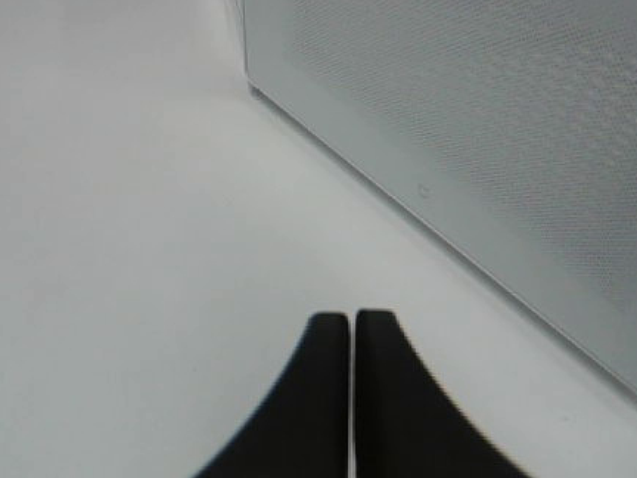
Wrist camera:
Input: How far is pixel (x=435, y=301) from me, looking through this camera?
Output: 42.2 centimetres
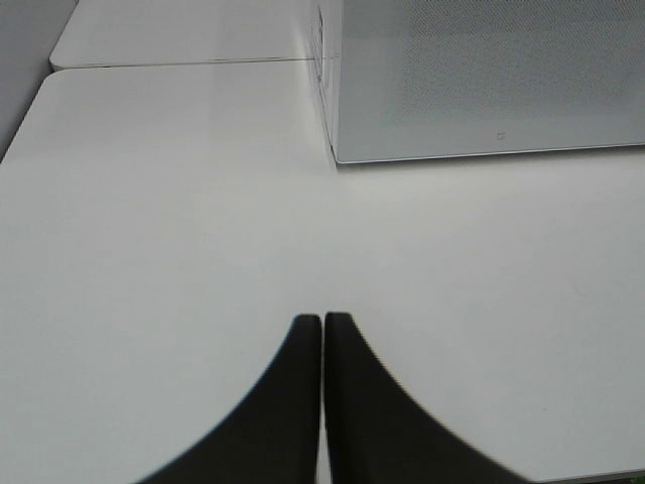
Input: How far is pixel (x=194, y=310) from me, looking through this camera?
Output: 42.1 centimetres
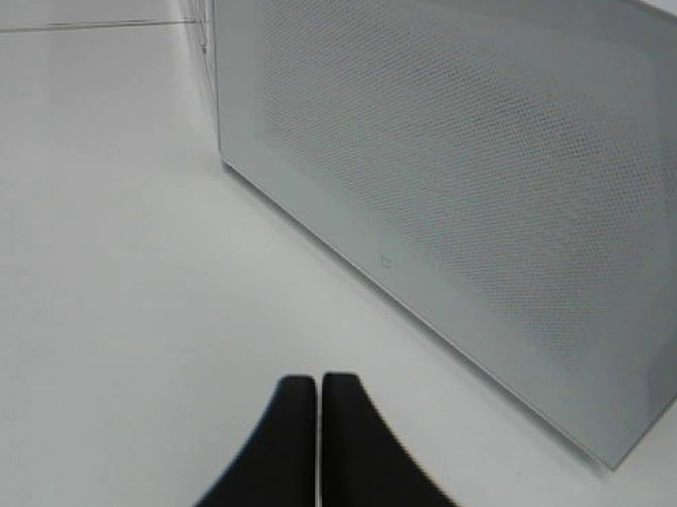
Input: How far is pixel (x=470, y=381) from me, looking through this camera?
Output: 41.8 centimetres
